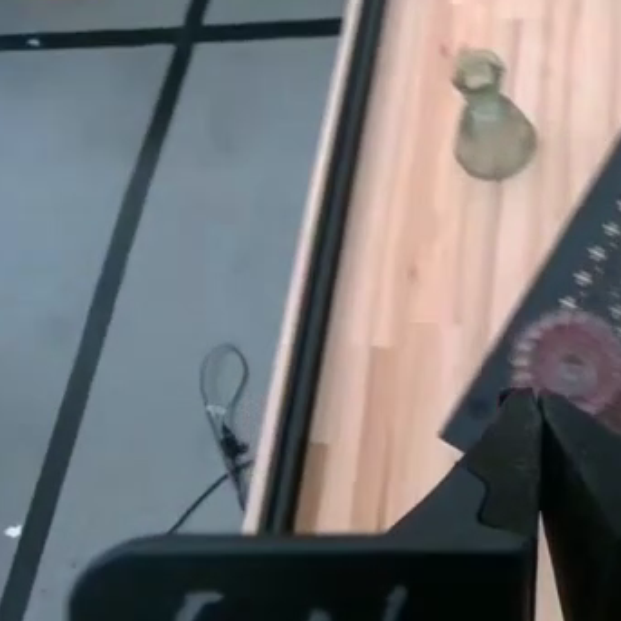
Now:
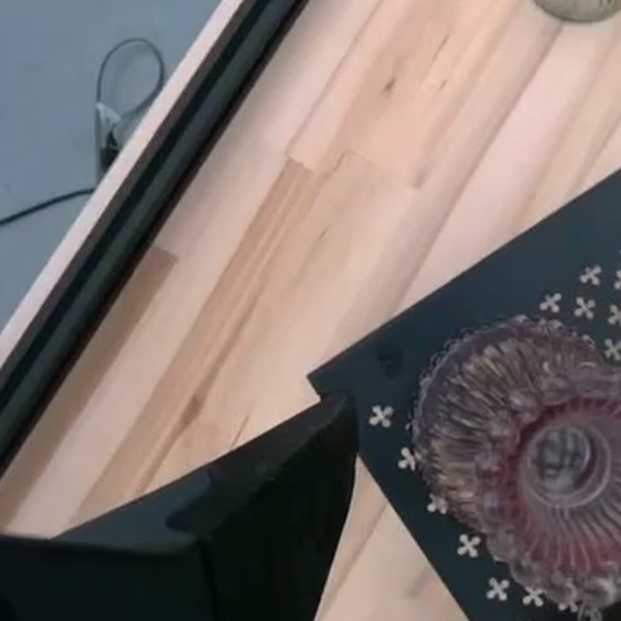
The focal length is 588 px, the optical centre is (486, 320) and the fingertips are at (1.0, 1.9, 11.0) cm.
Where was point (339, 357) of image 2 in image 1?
[454, 418]
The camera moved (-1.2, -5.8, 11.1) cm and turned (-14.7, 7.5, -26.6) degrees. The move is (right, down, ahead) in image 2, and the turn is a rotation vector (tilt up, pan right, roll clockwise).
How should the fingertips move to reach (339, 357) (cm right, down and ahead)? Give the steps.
Same point in image 1: (454, 418)
Lens distortion: small
Corrected for the turn = (454, 418) rotated by (14.7, -7.5, 26.6) degrees = (372, 229)
Disparity in y = 229 - 357 = -128 px
Pixels from centre = 229 - 320 = -91 px
Depth = (focal length * move down - pixels from centre * move ahead) / disparity = (588 * (-5.8) - (-91) * 11.1) / (-128) = (-3410.4 - (-1010.1)) / (-128) = -2400.3 / (-128) = 18.8 cm
Right of the camera = (x - centre x) * depth / focal length = (339 - 486) * 18.8 / 588 = -4.7 cm
Down from the camera = (y - centre y) * depth / focal length = (357 - 320) * 18.8 / 588 = 1.2 cm
From the fingertips = (right, down, depth) - fingertips = (-4.7, 1.2, 18.8) - (1.0, 1.9, 11.0) = (-5.7, -0.7, 7.8) cm
If I closed now, would that point be between the fingertips? no
